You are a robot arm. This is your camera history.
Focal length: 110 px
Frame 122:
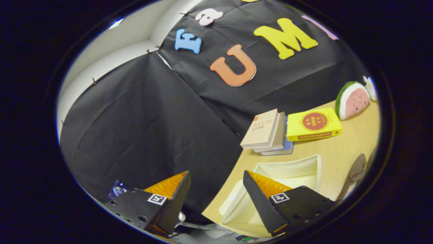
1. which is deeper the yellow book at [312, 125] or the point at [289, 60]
point at [289, 60]
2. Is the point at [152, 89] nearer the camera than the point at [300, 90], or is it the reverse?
point at [300, 90]
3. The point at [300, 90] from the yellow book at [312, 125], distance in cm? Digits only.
37.2
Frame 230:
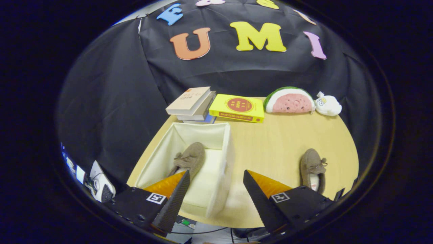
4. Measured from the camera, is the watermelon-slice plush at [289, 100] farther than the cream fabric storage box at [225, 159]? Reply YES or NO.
YES
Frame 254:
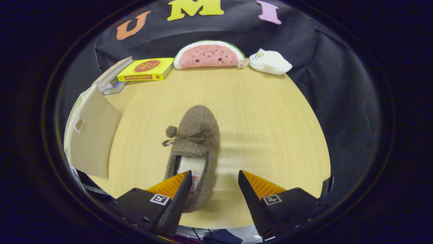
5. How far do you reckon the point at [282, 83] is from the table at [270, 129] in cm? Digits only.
32.7
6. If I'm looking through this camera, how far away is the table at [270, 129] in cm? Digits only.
26.4
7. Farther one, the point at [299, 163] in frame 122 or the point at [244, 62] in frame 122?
point at [244, 62] in frame 122
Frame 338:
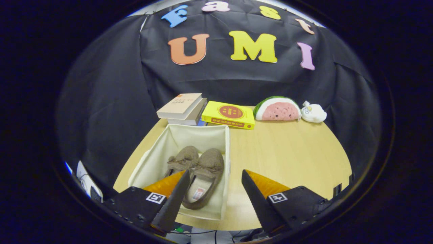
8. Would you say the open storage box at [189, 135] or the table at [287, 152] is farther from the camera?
table
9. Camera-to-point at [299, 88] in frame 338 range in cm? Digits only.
72.8
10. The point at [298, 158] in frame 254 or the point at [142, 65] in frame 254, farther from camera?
point at [142, 65] in frame 254
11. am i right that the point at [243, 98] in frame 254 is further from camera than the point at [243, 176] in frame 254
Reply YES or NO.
YES
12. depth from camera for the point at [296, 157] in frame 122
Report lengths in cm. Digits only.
35.7
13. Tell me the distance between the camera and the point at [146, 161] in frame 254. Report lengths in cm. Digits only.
18.8
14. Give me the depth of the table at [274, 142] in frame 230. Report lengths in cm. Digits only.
39.2
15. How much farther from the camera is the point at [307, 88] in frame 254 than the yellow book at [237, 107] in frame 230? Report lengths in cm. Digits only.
13.8
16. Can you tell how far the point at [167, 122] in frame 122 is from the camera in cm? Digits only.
88.4
